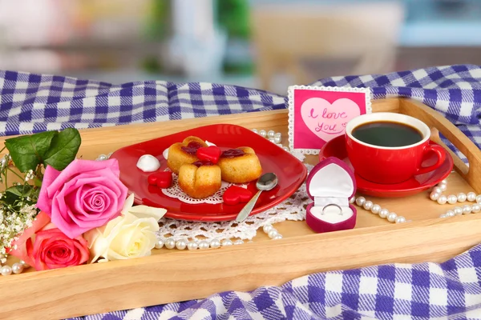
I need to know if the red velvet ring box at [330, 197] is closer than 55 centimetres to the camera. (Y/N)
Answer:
N
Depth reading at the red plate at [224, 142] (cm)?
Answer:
107.2 centimetres
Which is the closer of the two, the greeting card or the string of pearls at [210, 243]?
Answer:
The string of pearls
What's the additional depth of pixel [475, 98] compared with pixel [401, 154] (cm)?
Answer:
27.7 centimetres
